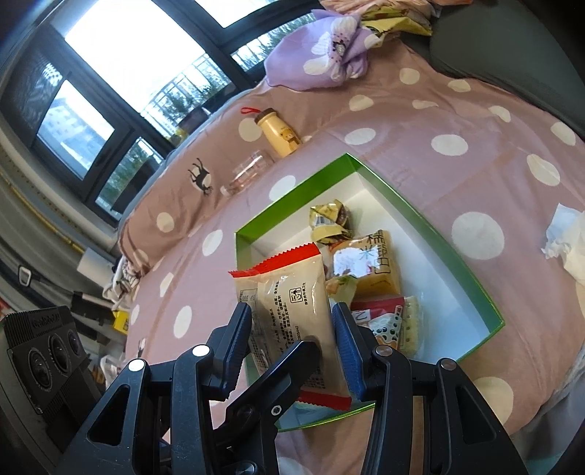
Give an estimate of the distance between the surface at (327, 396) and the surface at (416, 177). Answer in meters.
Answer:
roughly 0.300 meters
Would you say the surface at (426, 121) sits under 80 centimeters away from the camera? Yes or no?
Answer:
yes
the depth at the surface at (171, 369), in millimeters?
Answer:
roughly 67 millimeters
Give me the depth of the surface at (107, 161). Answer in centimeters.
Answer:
roughly 92.2 centimeters
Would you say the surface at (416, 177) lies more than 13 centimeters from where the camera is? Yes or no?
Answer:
yes
